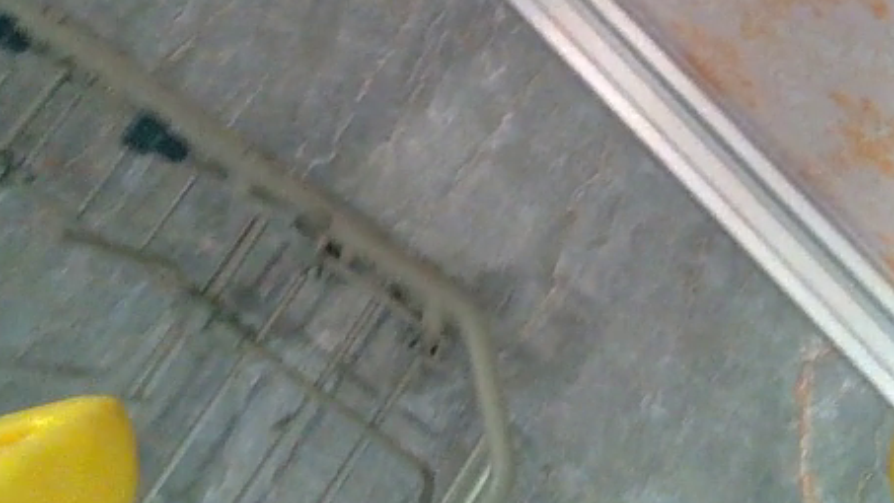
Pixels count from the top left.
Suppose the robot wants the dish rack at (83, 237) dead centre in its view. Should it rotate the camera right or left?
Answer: Left
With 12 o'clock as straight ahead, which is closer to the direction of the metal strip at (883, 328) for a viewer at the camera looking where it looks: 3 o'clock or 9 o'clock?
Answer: 3 o'clock
